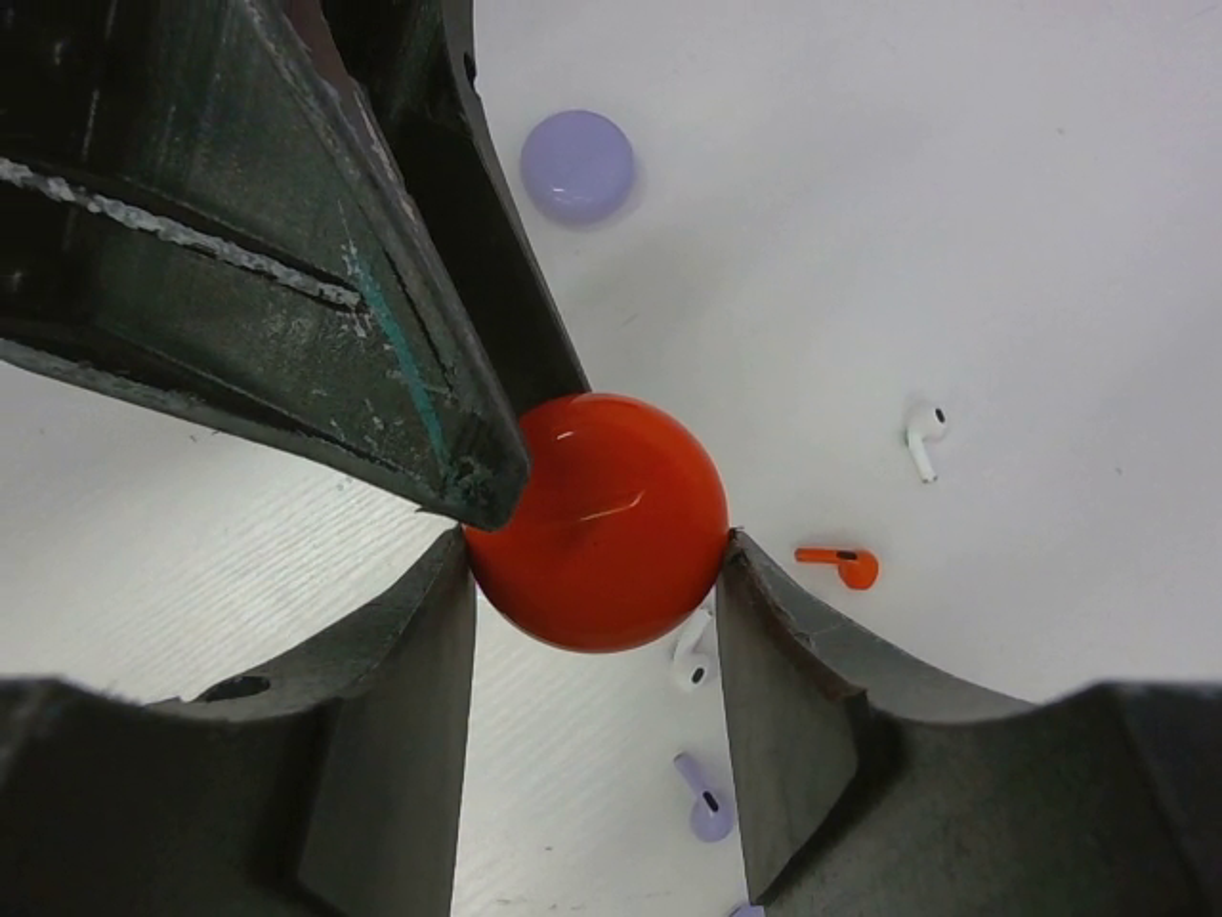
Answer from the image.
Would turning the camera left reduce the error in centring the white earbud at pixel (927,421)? No.
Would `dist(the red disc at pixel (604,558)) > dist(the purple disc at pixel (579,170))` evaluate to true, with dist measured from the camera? No.
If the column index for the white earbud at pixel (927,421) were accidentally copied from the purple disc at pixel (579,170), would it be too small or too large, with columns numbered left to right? Too small.
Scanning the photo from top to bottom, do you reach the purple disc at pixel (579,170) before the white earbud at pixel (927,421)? Yes.
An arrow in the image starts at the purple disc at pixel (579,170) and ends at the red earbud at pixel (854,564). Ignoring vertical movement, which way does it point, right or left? Right.
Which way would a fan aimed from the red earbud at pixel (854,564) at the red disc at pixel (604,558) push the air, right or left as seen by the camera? Left.
